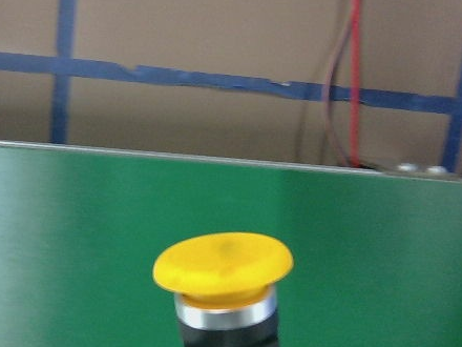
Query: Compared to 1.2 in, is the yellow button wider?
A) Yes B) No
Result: A)
